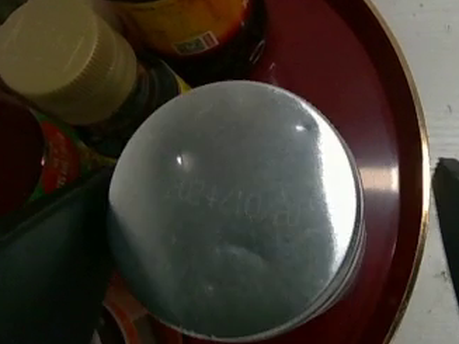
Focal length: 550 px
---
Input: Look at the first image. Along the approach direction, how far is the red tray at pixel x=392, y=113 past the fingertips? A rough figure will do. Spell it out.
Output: ninety millimetres
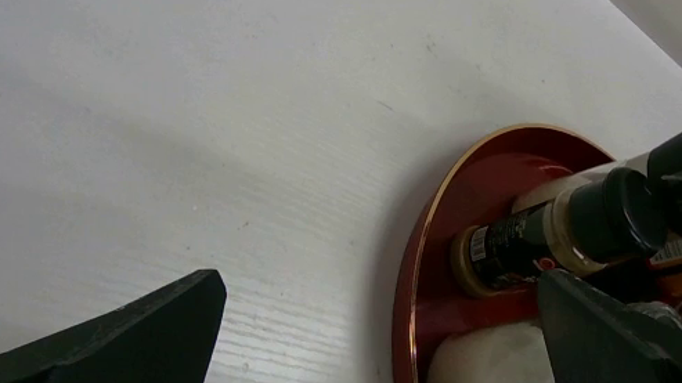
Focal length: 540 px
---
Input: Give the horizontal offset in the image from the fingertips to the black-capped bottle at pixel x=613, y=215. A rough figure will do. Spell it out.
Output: right ninety-four millimetres
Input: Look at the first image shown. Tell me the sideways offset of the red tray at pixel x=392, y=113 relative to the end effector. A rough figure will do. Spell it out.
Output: right fifty-two millimetres
